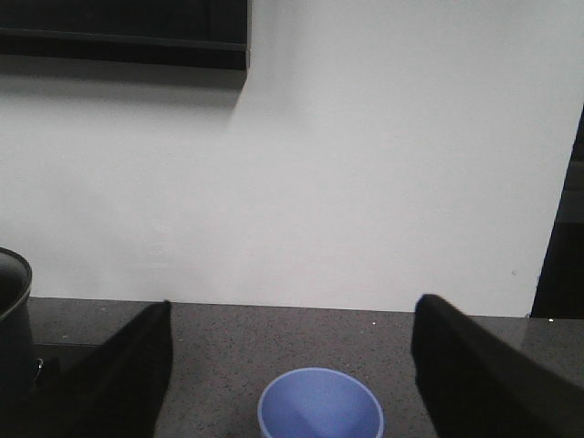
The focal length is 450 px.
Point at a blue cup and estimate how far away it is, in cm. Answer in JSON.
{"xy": [311, 401], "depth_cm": 33.3}
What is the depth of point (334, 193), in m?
0.539
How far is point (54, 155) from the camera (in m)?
0.518
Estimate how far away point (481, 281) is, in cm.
58.3
